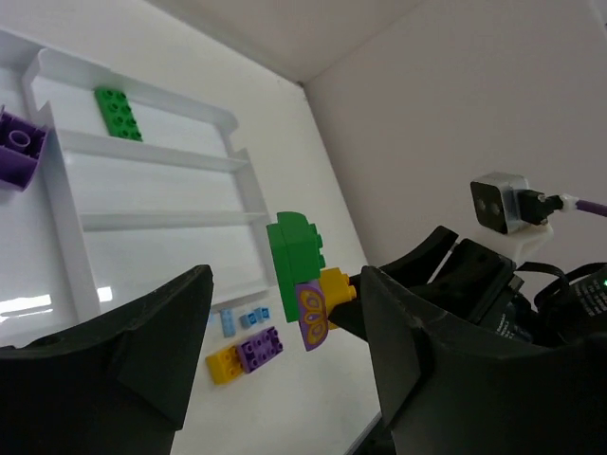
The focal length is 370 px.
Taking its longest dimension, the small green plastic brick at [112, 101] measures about 60 millimeters.
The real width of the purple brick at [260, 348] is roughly 32 millimeters.
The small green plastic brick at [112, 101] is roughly 31 millimeters across.
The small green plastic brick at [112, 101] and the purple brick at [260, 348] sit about 312 millimeters from each other.
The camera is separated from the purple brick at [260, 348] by 408 millimeters.
